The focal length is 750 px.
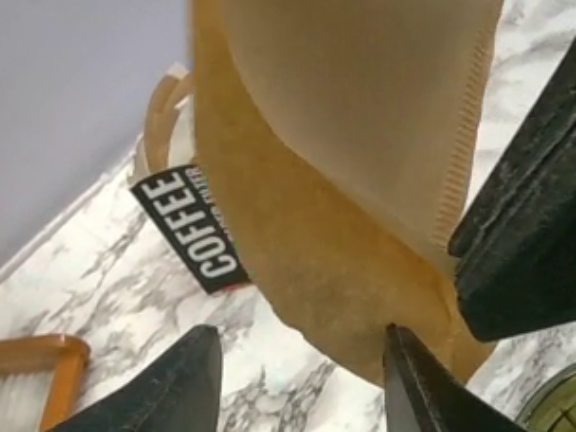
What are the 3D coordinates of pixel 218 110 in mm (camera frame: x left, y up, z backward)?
(11, 17, -121)

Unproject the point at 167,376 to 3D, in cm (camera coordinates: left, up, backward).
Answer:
(1.9, -2.5, -11.5)

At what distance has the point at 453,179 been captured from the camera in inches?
5.91

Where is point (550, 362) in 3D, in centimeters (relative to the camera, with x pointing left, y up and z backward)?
(-17.4, -9.7, -47.7)

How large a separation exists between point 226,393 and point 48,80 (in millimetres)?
331

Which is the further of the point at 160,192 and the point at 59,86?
the point at 59,86

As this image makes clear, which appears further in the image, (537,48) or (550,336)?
(537,48)

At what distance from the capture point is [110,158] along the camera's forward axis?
764mm

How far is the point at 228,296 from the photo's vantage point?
60.4cm

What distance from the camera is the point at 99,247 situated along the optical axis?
0.691 m

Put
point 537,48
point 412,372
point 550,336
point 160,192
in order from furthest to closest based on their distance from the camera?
point 537,48
point 160,192
point 550,336
point 412,372

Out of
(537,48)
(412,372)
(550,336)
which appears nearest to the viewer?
(412,372)

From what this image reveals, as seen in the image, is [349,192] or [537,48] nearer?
[349,192]

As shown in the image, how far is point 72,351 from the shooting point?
0.584 metres

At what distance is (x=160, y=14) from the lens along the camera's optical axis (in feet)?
2.419

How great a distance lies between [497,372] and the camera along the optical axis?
0.486 meters

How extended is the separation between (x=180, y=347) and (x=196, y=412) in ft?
0.040

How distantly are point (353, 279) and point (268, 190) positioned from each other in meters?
0.023

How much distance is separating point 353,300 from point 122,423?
0.181 feet

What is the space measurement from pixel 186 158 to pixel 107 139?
0.858 feet

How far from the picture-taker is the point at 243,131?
4.83 inches

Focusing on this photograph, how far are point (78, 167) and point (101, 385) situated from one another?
0.242 meters

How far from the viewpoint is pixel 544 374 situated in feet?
1.554
